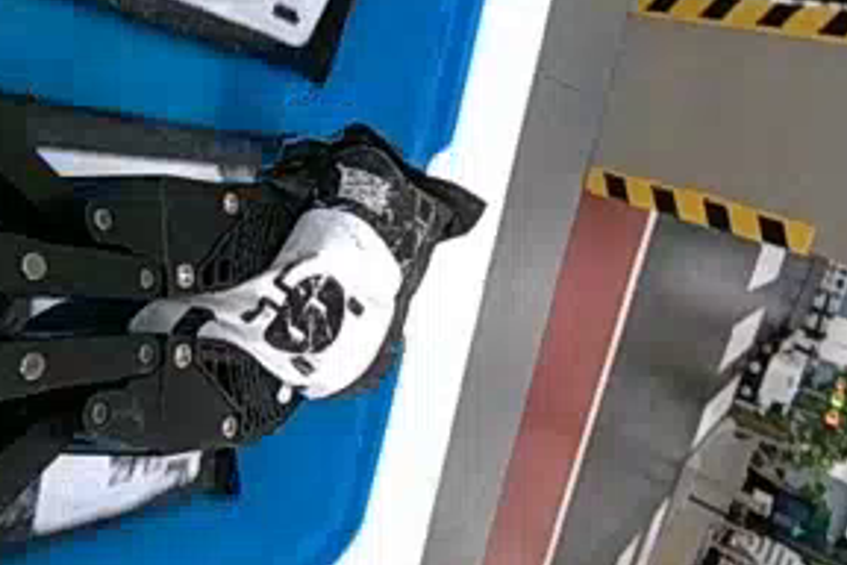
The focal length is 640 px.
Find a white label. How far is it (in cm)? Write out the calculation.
Pixel: (95, 487)
Endpoints: (38, 499), (198, 459)
Size in the image = sqrt((198 - 38)^2 + (499 - 459)^2) = 165 px
Physical size: about 6.0 cm
Distance = focal length * physical size / size in the image = 640 * 6.0 / 165 = 23.3 cm
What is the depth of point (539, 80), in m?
1.868
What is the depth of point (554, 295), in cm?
256.6
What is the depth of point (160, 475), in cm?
25.9
